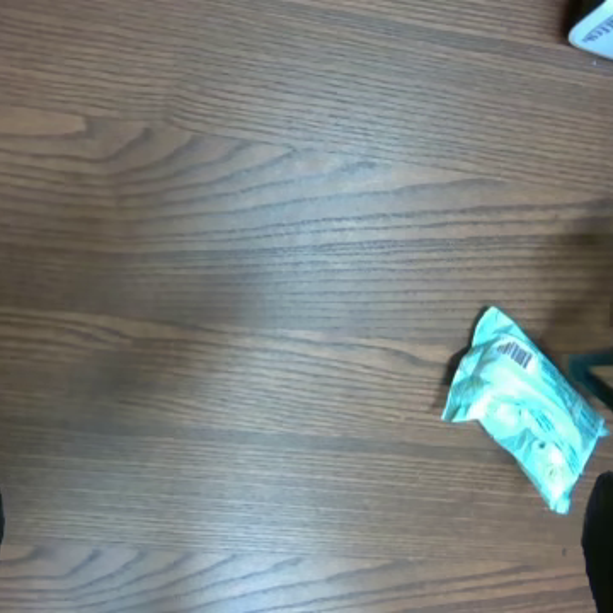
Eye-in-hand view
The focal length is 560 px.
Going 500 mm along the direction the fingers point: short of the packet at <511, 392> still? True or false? false
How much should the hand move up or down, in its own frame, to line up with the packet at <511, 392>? down 144 mm
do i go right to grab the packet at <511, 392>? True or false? true
